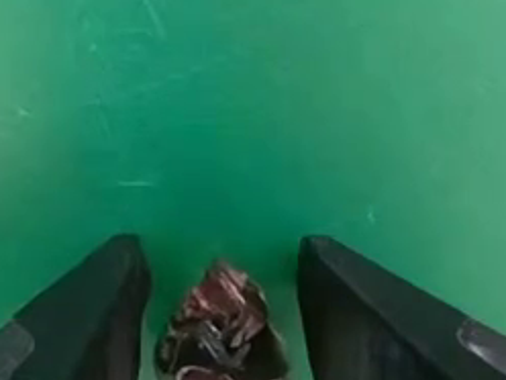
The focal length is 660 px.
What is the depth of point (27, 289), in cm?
10.7
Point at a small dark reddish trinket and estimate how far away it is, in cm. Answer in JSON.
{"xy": [215, 362], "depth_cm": 9.5}
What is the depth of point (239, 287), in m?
0.098
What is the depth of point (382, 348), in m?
0.074
